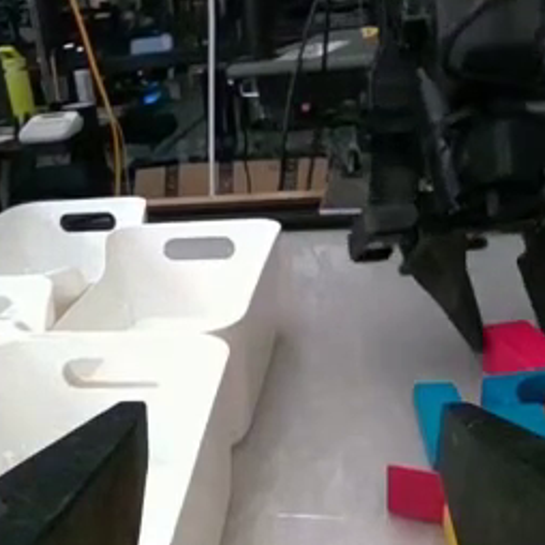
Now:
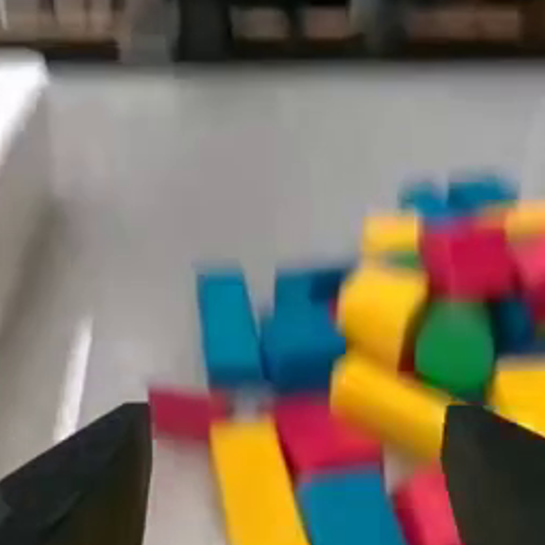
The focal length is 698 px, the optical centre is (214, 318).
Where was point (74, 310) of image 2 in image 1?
[306, 414]
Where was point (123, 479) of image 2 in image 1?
on the gripper
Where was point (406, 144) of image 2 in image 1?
out of view
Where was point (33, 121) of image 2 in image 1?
[267, 266]
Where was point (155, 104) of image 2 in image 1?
hidden
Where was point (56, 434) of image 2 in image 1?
[304, 509]
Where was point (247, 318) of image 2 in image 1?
hidden
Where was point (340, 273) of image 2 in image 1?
out of view
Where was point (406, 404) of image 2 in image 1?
out of view
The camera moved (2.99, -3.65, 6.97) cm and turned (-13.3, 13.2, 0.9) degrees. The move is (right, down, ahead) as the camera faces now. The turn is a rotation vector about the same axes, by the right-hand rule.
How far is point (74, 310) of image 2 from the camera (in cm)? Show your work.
In image 1: (306, 414)
Lens distortion: small
Corrected for the turn = (306, 414) rotated by (13.3, -13.2, -0.9) degrees = (144, 250)
Disparity in x = 144 - 74 = 70 px
Pixels from centre = 144 - 214 = -70 px
Depth = (focal length * move right - pixels from centre * move ahead) / disparity = (698 * 2.99 - (-70) * 6.97) / 70 = (2087.02 - (-487.9)) / 70 = 2574.92 / 70 = 36.8 cm
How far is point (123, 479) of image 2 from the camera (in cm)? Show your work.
In image 1: it moves with the camera, so can't triangulate
Depth by eye ~ 8.9 cm
